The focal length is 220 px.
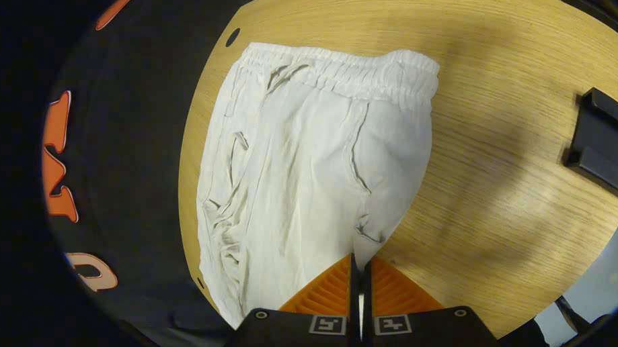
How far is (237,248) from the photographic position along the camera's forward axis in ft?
0.850

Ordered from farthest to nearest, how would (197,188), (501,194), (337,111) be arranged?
1. (197,188)
2. (337,111)
3. (501,194)

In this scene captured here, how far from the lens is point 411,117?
118mm

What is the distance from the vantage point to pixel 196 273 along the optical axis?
0.596 meters

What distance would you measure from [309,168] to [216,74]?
39.7cm

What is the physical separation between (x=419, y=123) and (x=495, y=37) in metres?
0.097

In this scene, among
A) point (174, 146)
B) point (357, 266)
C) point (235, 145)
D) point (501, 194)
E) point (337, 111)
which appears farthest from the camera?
point (174, 146)

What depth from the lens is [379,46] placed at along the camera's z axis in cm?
14.0

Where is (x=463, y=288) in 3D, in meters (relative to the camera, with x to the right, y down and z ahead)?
(0.094, 0.089, 0.094)

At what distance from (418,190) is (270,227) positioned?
14.7cm

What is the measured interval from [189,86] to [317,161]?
536 millimetres

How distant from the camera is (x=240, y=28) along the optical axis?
14.67 inches

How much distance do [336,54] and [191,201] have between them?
18.88 inches

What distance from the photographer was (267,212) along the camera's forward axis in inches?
8.27

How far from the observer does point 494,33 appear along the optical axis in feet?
0.237

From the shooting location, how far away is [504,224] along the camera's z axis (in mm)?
81

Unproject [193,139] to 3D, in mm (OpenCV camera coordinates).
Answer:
(-285, -85, 461)

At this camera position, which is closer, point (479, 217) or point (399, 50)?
point (479, 217)

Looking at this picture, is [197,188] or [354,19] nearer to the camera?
[354,19]

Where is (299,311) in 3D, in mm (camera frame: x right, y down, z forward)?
(-8, 69, 77)

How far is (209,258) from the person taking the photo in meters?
0.403

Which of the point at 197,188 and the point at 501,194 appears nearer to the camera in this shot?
the point at 501,194

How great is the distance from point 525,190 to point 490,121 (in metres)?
0.051
